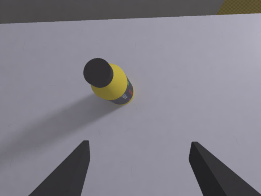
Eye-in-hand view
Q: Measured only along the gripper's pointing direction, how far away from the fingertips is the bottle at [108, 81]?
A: Roughly 0.080 m.
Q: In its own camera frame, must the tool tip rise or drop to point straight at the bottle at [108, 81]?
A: Up.
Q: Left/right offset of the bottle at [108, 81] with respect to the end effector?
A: 0.029 m to the left.
